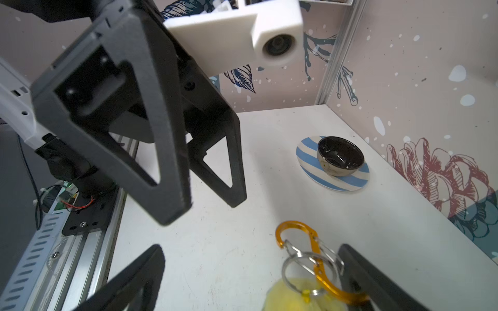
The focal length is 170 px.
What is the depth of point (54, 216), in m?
0.338
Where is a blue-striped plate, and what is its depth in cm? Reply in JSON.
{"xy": [350, 183], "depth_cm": 45.0}
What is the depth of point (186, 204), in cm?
6.8
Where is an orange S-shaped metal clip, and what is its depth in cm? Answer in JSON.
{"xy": [351, 298], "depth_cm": 8.3}
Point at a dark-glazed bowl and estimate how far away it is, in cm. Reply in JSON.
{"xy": [339, 156], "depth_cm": 47.3}
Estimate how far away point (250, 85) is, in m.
0.658
